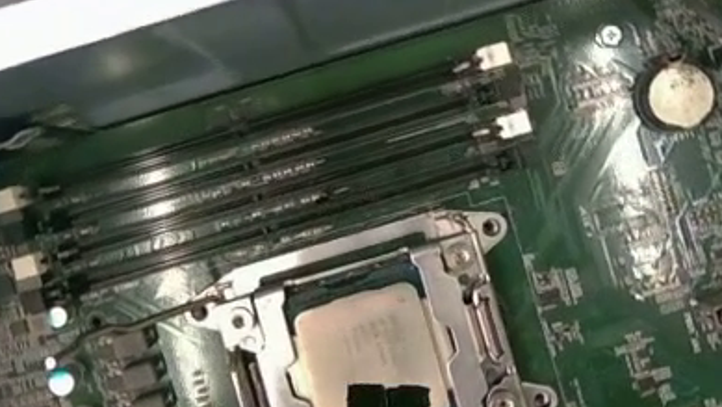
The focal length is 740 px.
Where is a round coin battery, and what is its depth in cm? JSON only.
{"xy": [672, 95], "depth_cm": 22.2}
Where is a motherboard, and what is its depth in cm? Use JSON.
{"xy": [641, 275], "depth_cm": 22.7}
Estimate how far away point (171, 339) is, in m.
0.228
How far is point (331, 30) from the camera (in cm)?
18.2
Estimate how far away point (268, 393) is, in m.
0.221
